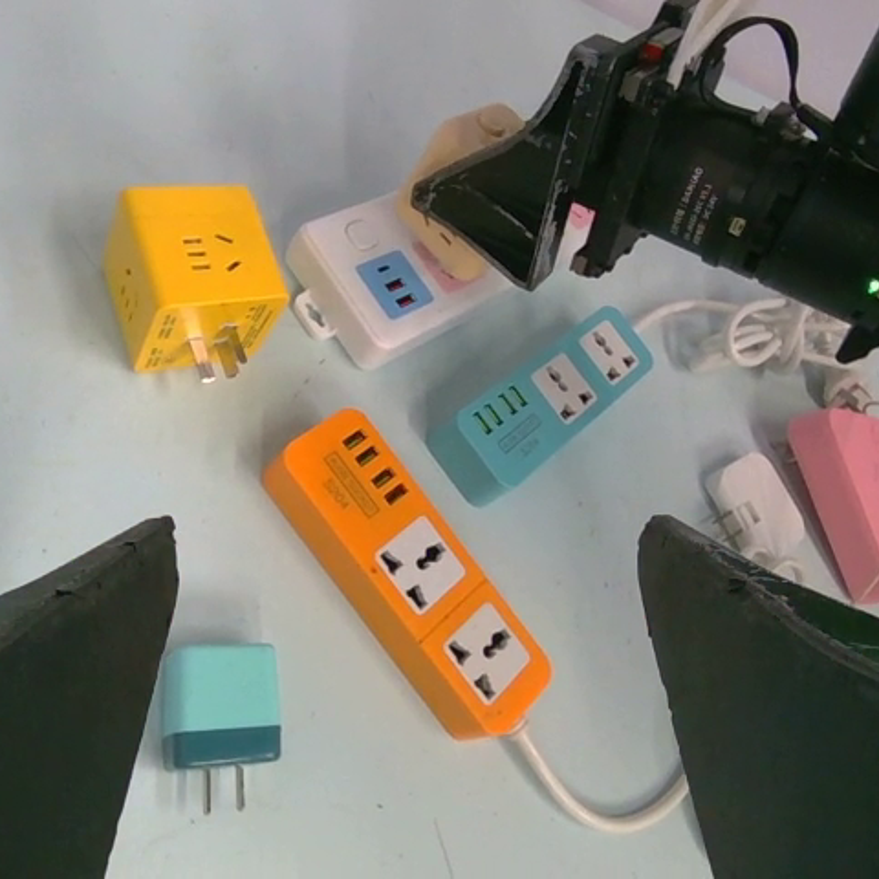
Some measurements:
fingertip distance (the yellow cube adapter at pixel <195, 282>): 21 centimeters
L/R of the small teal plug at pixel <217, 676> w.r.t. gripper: left
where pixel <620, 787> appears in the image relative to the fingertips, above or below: below
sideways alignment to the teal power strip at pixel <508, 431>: 5 centimeters to the right
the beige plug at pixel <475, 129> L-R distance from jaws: 3 centimeters to the right
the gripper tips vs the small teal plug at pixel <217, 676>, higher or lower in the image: higher
